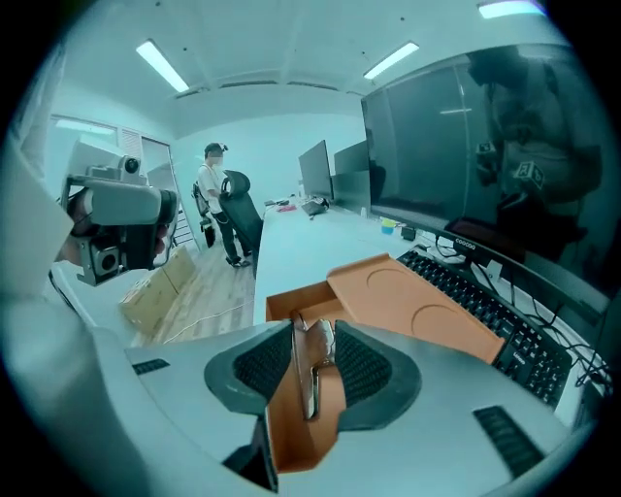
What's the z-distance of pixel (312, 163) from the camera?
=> 103.9 centimeters
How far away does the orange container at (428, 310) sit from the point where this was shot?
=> 15.7 centimeters
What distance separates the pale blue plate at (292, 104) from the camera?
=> not in view
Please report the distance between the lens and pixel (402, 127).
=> 25.3 centimeters
